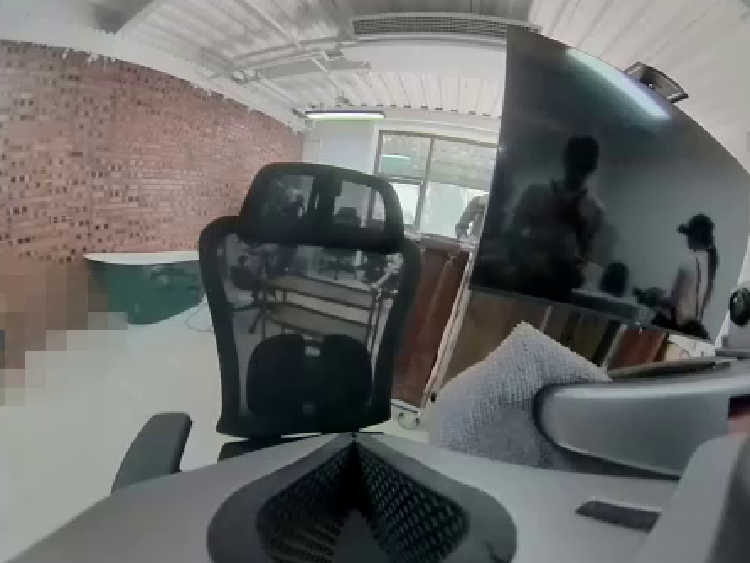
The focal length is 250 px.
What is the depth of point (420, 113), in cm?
325.8
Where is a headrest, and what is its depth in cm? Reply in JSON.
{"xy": [297, 203], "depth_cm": 46.2}
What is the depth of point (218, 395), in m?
1.352
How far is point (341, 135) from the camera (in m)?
3.885
